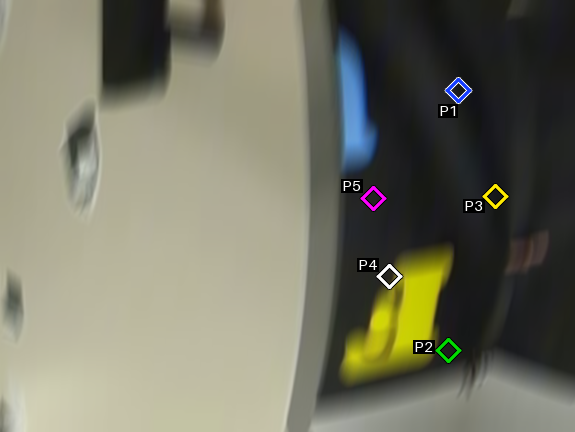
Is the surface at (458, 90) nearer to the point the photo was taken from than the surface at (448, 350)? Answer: Yes.
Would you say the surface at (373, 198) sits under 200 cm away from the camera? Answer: Yes.
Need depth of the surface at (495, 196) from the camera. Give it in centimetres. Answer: 107.7 cm.
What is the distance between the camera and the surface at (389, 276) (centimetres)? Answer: 101.2 cm.
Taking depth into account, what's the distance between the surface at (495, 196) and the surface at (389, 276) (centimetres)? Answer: 33.2 cm.
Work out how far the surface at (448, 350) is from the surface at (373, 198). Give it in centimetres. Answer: 53.8 cm.
